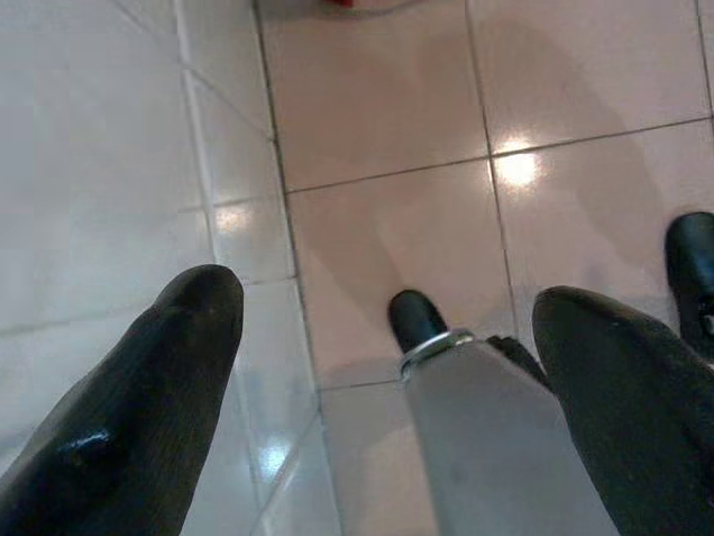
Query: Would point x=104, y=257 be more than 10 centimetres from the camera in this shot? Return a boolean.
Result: true
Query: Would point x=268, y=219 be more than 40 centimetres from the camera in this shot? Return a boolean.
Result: true
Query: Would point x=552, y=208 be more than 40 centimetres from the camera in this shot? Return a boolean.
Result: true
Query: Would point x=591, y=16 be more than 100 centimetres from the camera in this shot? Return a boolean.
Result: false
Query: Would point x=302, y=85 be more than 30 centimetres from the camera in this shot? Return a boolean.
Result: true
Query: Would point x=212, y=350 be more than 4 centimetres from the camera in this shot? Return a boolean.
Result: true
